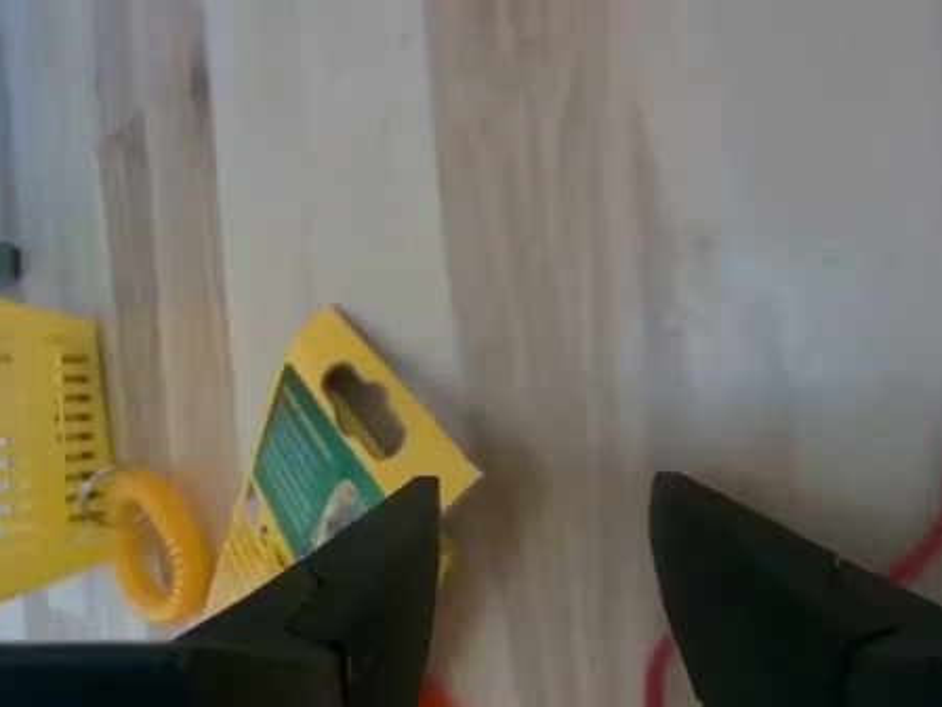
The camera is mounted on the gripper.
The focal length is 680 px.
Prompt: How far sideways must you move the gripper to be aligned with the crayon box at (x=329, y=468)?
Response: 1.7 inches to the left

Prompt: Is the crayon box at (x=329, y=468) still farther away than 0.5 inches along the line the tool tip is pointing? (yes/no)
Response: yes

